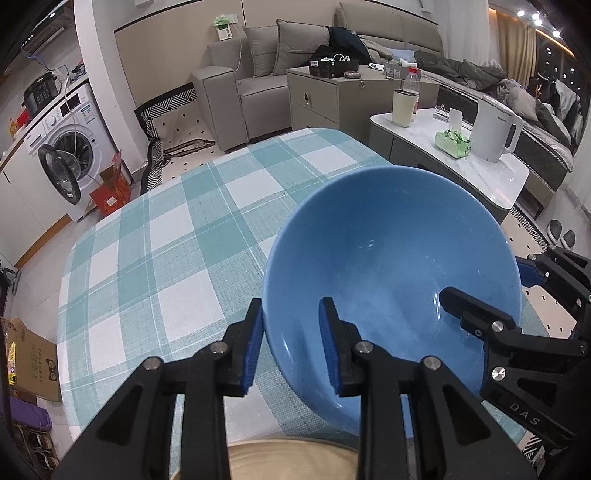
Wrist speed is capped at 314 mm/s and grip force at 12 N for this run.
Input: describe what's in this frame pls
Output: Black gripper fingers are at a big blue bowl over a table with a checked cloth, with a sofa, a bed and a washing machine in the room behind.
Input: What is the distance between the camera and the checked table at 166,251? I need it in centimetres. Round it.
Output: 29
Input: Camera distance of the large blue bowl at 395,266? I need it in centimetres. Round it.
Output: 18
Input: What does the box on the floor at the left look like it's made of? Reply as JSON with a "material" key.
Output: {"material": "cardboard"}
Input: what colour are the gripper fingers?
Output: mostly black
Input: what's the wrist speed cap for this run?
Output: The wrist speed cap is 314 mm/s.
